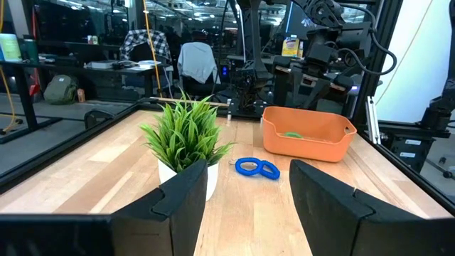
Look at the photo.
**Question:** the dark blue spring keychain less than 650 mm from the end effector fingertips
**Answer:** yep

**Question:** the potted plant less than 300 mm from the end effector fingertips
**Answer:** yep

